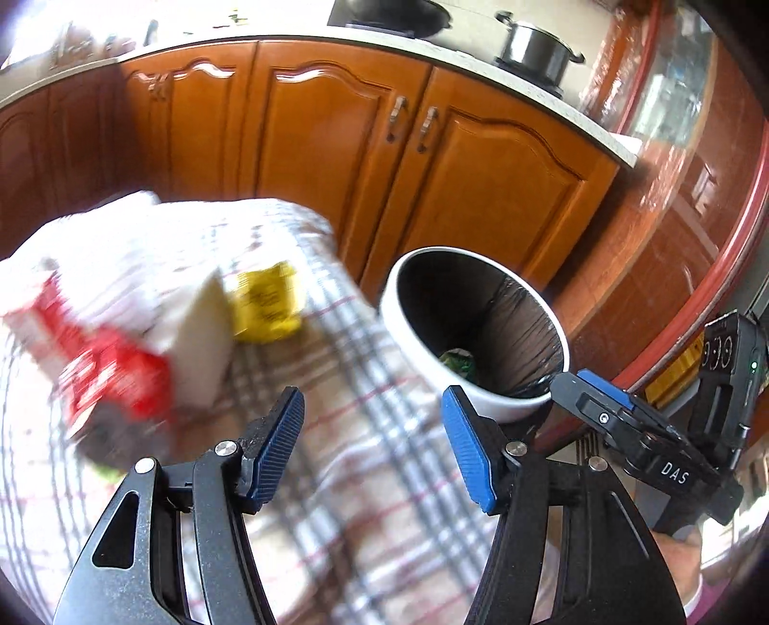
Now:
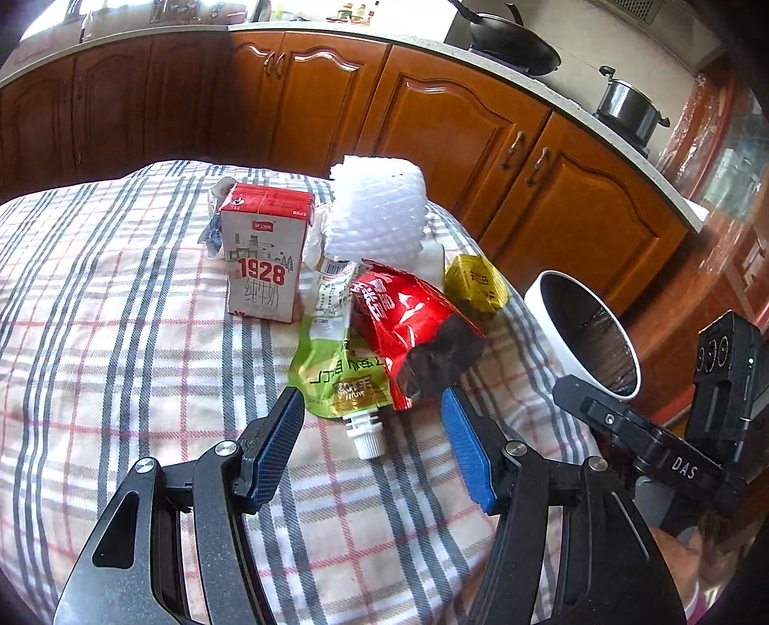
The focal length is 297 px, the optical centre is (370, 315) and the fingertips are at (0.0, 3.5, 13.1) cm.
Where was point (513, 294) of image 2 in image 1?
[343, 298]
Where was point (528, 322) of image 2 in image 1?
[364, 332]
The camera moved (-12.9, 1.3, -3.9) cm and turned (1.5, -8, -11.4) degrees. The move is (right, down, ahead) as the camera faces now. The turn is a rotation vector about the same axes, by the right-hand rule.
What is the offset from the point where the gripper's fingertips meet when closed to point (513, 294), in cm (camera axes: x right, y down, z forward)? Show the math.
Same point in image 1: (343, 298)
Lens distortion: too large to triangulate
Depth ≈ 27.4 cm
Right of the camera ≈ 14.3 cm
Down from the camera ≈ -2.2 cm
Offset = (right, down, depth) − fingertips = (14.3, -2.2, 27.4) − (0.0, 3.5, 13.1) = (14.3, -5.7, 14.3) cm
Is that point where the fingertips would close? no
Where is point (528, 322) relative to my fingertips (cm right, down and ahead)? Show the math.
Same point in image 1: (364, 332)
Lens distortion: too large to triangulate
Depth ≈ 25.5 cm
Right of the camera ≈ 15.0 cm
Down from the camera ≈ 0.7 cm
Offset = (right, down, depth) − fingertips = (15.0, 0.7, 25.5) − (0.0, 3.5, 13.1) = (15.0, -2.8, 12.4) cm
Is that point where the fingertips would close? no
